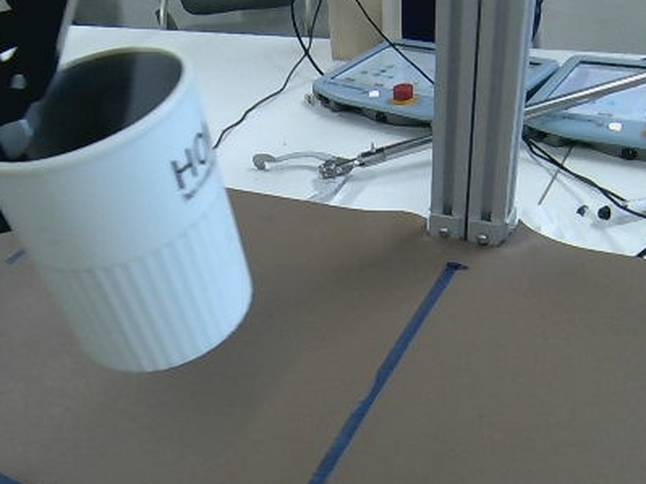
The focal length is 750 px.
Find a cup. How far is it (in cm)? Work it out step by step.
Pixel: (115, 206)
Edges: (36, 268), (216, 160)
Size in the image = √((216 - 36)² + (268 - 160)²) = 210 px
Real size ≈ 8.7 cm
Distance from the camera = focal length × real size / size in the image = 750 × 8.7 / 210 = 31.1 cm
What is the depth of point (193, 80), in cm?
28.7
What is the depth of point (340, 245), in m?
0.67
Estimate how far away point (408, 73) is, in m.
1.11
